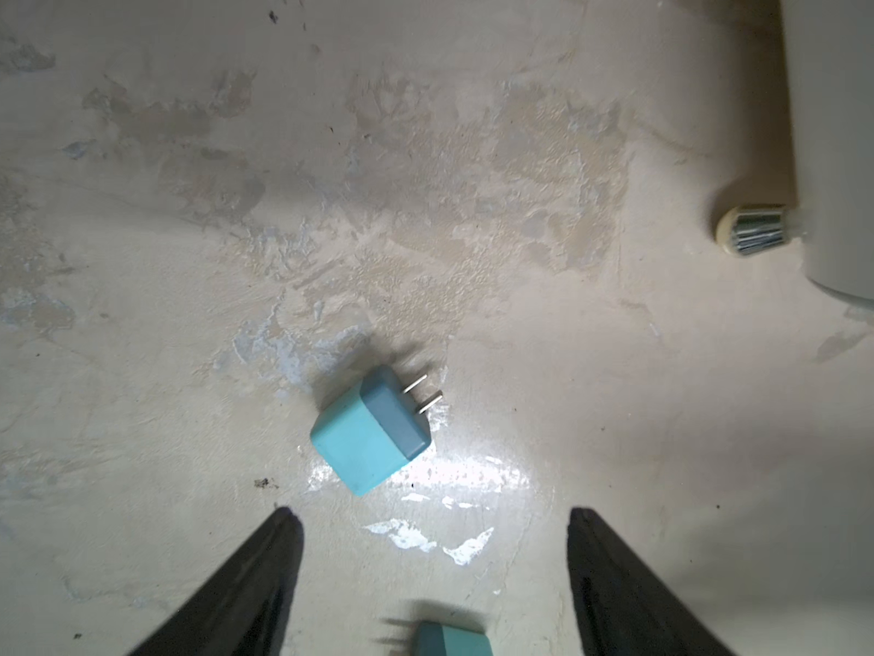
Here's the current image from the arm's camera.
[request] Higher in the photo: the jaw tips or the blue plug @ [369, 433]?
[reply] The blue plug @ [369, 433]
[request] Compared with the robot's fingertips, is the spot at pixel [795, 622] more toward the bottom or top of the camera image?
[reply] Bottom
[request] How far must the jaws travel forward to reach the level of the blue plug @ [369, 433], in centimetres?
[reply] About 6.4 cm
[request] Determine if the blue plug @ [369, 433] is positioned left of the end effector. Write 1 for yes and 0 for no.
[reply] 1
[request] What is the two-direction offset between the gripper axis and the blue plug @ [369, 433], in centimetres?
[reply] 3.1 cm to the left and 3.0 cm down
